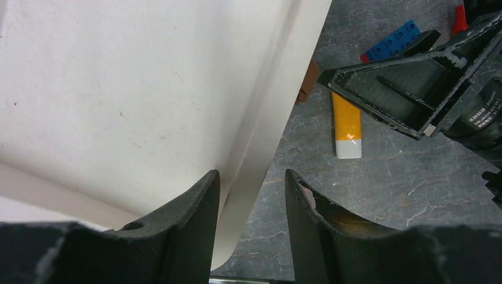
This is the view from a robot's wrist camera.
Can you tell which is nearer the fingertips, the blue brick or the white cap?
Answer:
The white cap.
